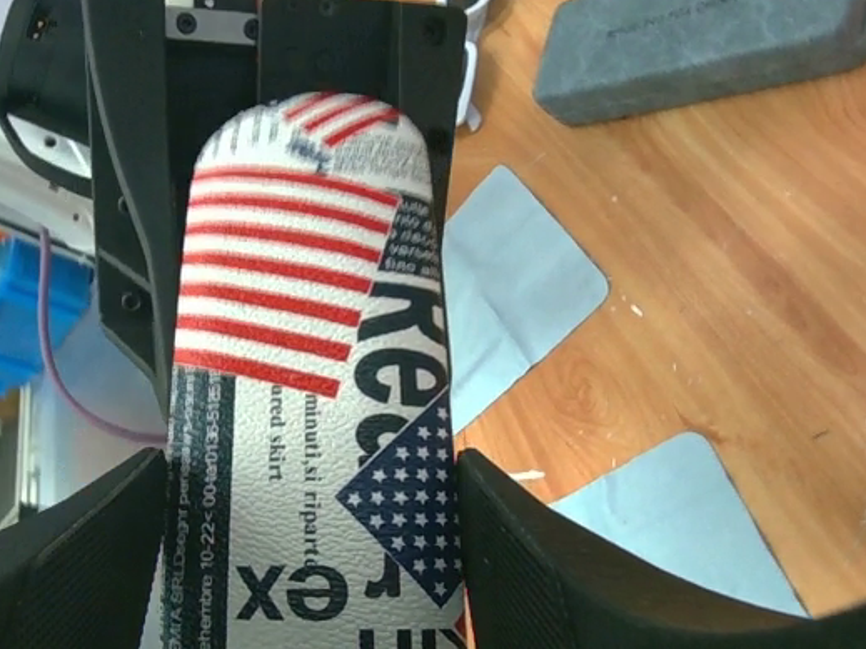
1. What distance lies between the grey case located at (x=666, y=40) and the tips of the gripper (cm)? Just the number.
33
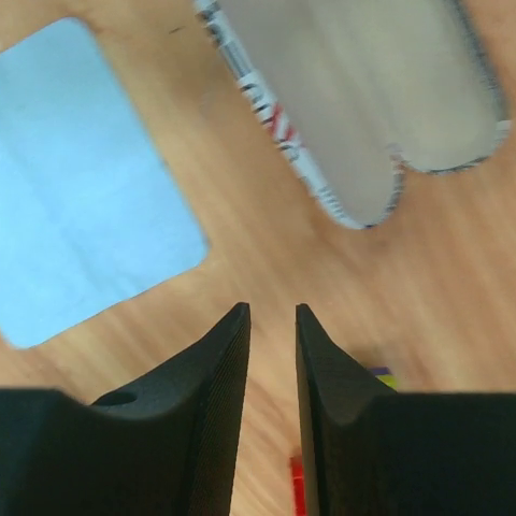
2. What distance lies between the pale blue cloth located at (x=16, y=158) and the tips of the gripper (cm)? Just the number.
19
